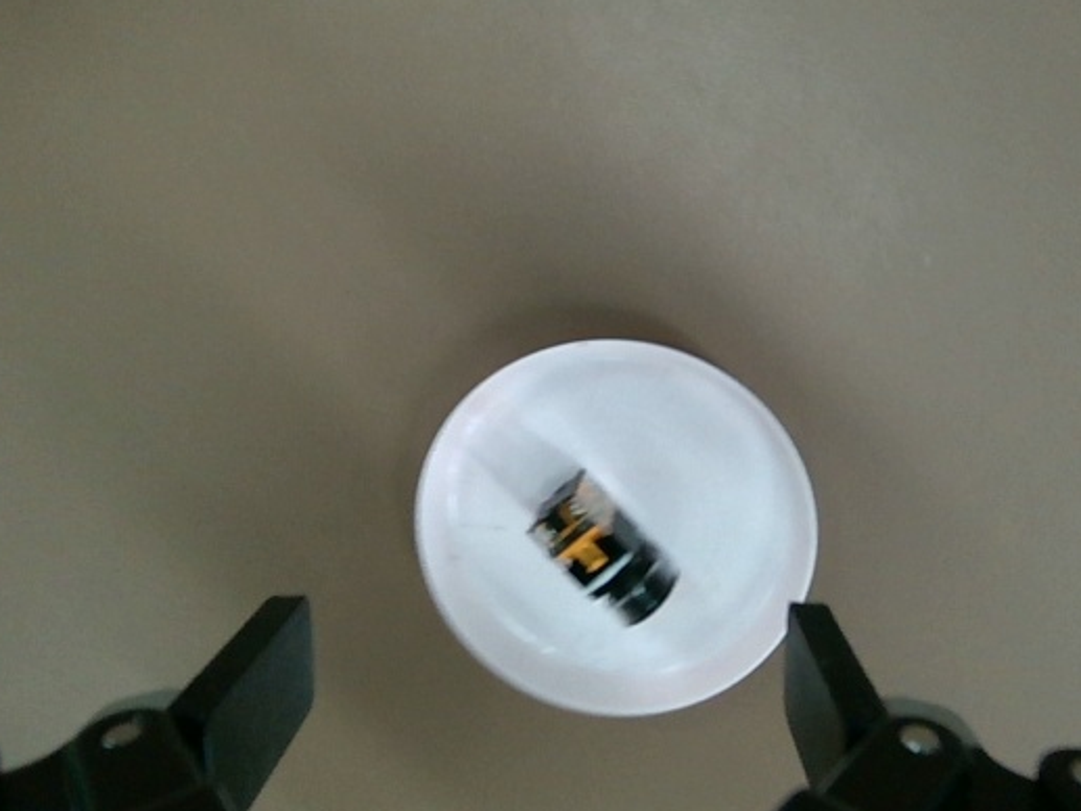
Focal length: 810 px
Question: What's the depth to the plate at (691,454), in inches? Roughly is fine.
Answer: Approximately 15 in.

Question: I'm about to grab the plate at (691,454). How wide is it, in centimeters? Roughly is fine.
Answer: Around 19 cm across.

